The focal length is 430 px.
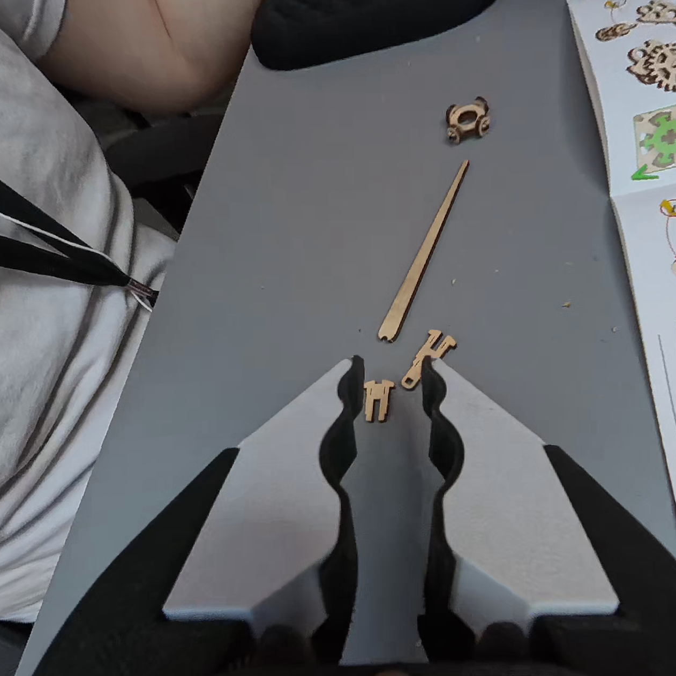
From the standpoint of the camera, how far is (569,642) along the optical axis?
1.96 inches

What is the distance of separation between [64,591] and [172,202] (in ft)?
1.581

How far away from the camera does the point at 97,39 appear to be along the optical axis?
0.368 metres

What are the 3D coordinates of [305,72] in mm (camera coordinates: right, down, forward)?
(-17, -177, 332)

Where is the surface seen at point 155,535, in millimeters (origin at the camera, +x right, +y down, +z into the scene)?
(-31, 35, 76)

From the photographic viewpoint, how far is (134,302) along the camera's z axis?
0.308 metres

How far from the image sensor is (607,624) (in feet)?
0.168

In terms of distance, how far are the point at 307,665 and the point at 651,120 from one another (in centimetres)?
22.6

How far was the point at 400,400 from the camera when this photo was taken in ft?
0.588

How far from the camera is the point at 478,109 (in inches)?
9.25

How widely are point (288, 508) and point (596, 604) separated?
2.10 inches

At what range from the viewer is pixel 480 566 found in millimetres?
62

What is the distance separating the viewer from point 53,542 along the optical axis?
296 mm

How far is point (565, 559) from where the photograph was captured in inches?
2.41

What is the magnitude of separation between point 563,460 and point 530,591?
0.111 feet

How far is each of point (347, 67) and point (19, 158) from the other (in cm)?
20.1

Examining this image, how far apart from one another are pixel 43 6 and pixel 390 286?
1.019 feet

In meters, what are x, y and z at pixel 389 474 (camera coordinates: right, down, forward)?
(0.022, 0.055, 0.165)
